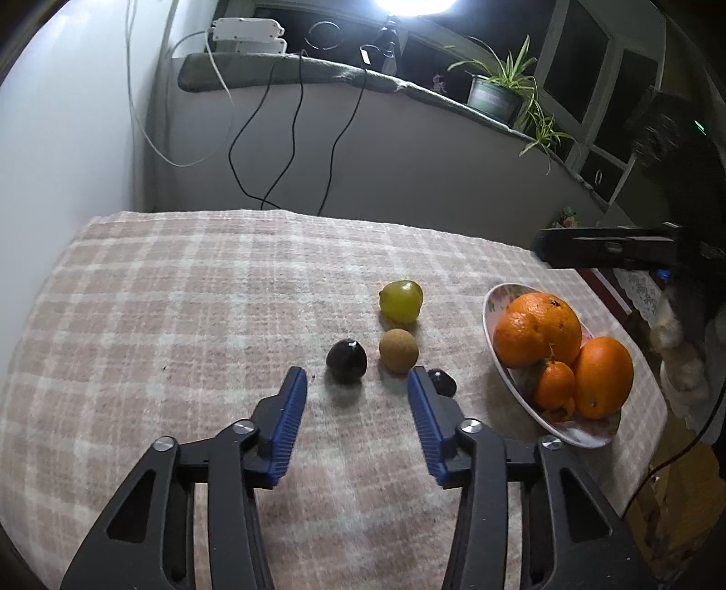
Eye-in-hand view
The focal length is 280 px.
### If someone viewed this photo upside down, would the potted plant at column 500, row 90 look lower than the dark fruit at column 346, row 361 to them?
yes

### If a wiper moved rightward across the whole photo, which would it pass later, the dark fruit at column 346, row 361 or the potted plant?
the potted plant

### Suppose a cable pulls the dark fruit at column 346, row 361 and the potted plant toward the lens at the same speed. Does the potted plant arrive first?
no

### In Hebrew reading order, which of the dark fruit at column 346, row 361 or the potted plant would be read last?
the dark fruit

